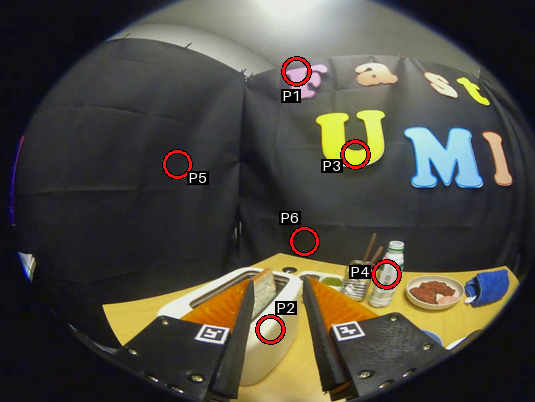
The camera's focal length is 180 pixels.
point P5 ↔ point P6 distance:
68.5 cm
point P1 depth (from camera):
81.9 cm
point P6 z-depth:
78.3 cm
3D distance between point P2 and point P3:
75.2 cm
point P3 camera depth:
67.3 cm
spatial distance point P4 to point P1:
124.0 cm
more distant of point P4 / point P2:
point P4
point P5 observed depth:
69.0 cm
